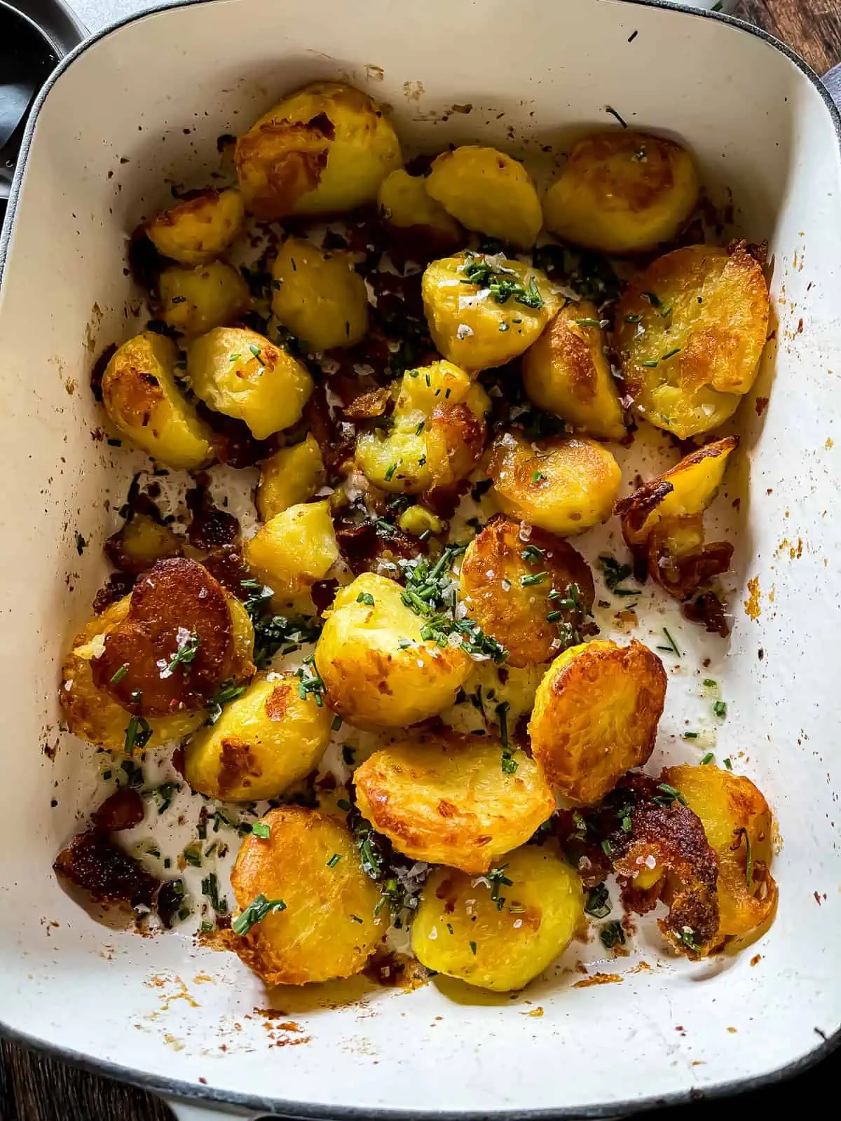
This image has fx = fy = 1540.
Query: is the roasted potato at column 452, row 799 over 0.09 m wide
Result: No
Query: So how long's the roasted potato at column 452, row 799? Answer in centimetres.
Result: About 5.7 cm
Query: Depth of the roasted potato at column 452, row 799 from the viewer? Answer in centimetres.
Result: About 44.3 cm
